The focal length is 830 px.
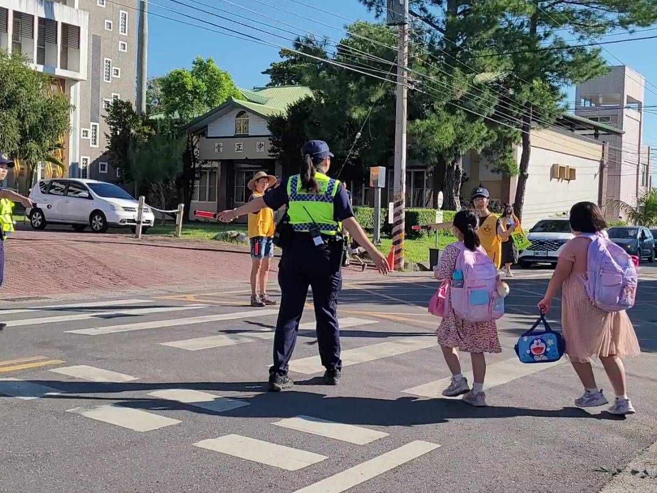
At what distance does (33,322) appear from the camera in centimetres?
930

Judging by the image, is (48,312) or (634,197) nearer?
(48,312)

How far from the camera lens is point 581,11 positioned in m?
35.7

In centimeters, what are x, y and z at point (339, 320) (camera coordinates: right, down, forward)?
(14, 94, 1047)

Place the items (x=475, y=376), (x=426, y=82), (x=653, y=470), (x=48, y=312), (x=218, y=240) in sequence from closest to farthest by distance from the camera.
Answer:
(x=653, y=470) → (x=475, y=376) → (x=48, y=312) → (x=218, y=240) → (x=426, y=82)

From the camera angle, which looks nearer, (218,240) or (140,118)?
(218,240)

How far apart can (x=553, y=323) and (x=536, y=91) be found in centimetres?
2621

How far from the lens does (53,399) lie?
19.2 feet

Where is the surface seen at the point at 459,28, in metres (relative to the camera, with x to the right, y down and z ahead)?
(5.24, -8.70, 32.86)

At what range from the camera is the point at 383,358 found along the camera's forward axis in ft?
26.3

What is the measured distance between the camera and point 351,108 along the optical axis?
32471 mm

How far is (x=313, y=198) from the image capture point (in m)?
6.30

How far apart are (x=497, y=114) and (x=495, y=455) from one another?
32.5 m

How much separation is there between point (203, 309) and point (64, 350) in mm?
3542

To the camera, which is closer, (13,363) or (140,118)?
(13,363)

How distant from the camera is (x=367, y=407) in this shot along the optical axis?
237 inches

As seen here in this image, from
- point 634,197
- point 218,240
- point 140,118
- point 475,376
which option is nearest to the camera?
point 475,376

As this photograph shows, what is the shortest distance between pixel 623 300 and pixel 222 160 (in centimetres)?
3985

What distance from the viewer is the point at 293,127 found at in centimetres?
3875

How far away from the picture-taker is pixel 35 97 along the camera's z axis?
3442 cm

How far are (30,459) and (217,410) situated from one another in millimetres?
1459

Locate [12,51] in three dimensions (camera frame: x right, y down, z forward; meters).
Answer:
(-14.05, -8.67, 37.31)

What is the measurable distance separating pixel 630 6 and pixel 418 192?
14262 mm
